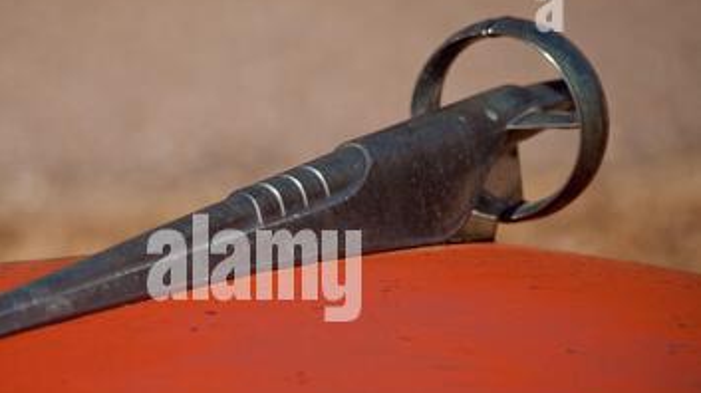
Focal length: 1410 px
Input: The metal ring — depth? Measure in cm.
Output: 61.1 cm
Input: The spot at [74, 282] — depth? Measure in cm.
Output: 50.3 cm
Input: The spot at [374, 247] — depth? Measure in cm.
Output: 61.2 cm
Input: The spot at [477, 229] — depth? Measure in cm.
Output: 65.8 cm
